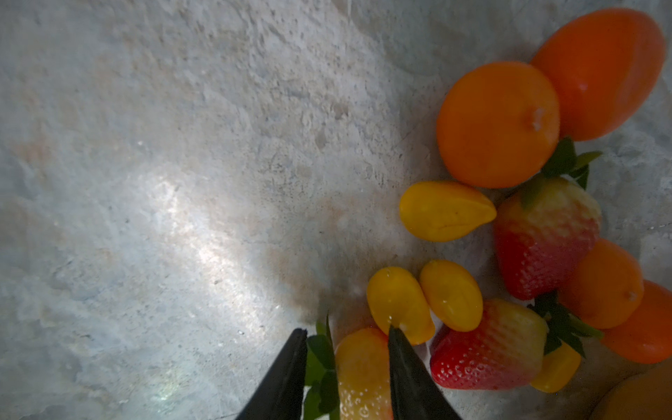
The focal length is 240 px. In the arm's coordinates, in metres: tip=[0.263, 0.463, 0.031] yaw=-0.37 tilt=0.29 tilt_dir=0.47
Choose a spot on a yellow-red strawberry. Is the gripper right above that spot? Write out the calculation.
Yellow-red strawberry: pixel (359, 375)
Where the gripper would land: (333, 305)
Error right in the picture ≈ 0.007 m
Error up in the picture ≈ -0.015 m
Picture right, in the arm's axes = (cos(yaw), sin(yaw)) = (cos(-0.37), sin(-0.37)) = (0.932, -0.362)
Picture up, in the arm's axes = (-sin(yaw), cos(yaw)) = (0.362, 0.932)
Move = error right × picture right + error up × picture up = 0.007 × (0.932, -0.362) + (-0.015) × (0.362, 0.932) = (0.001, -0.017) m
Target = tip + move = (0.263, 0.463) + (0.001, -0.017) = (0.264, 0.446) m
Distance to move = √(0.001² + (-0.017)²) = 0.017 m
Lined up (within 0.02 m)? 0.017 < 0.02, so yes
